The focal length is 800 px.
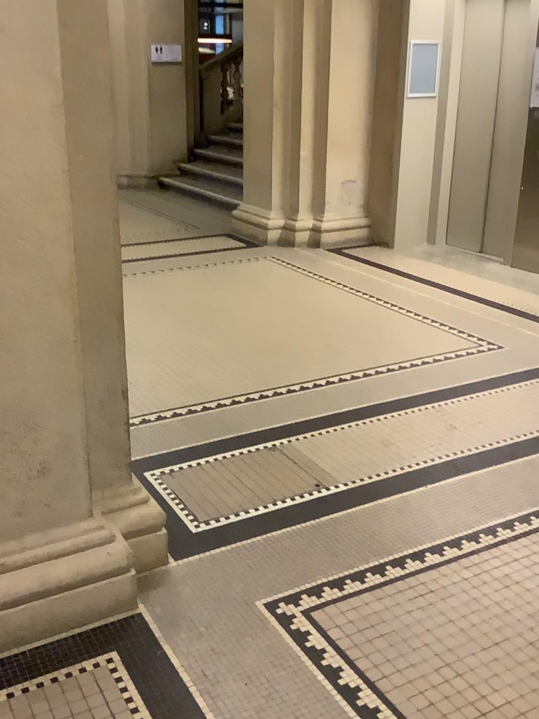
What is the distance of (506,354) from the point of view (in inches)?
179

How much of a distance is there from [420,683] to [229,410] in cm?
182

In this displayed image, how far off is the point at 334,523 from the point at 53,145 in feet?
5.38

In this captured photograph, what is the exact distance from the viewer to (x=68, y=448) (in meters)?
2.27

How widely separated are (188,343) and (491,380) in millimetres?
1691

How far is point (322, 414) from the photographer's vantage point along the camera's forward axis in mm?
3777

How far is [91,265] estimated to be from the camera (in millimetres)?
2247

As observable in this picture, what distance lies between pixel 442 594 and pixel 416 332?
2.54 metres

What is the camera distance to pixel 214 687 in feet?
6.97

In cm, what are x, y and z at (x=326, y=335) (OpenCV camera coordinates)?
(34, -14, 478)

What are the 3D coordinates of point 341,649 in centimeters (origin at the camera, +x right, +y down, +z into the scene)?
(20, 81, 227)

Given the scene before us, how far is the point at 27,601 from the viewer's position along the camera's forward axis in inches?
88.6

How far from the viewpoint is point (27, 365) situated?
2130 mm

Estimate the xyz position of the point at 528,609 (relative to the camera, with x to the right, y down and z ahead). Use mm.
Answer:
(771, 741, 2452)

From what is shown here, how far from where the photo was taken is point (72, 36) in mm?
2043

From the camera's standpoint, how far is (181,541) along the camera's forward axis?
2.74 meters

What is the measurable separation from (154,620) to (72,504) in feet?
1.36

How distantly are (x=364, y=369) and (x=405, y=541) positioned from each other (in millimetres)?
1636
